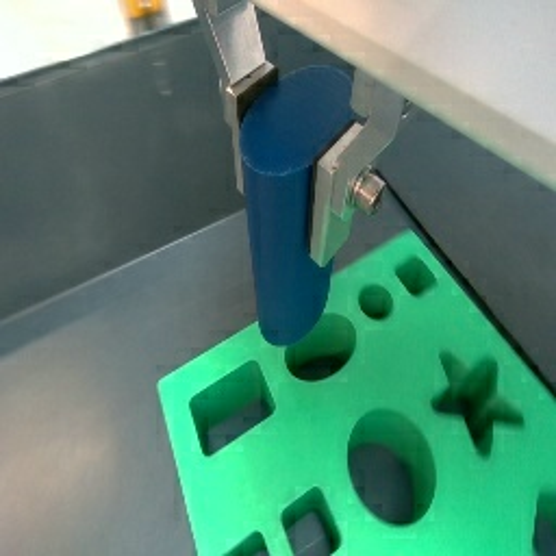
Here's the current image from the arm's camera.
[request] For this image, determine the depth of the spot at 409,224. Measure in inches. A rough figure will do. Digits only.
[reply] 14
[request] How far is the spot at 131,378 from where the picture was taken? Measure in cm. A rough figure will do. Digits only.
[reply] 30
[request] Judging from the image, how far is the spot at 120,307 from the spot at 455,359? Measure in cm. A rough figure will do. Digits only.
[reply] 30
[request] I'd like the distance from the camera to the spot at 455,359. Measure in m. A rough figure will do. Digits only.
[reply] 0.24
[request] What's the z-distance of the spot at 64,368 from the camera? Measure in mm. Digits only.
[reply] 305
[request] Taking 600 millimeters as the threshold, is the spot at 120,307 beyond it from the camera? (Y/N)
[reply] N
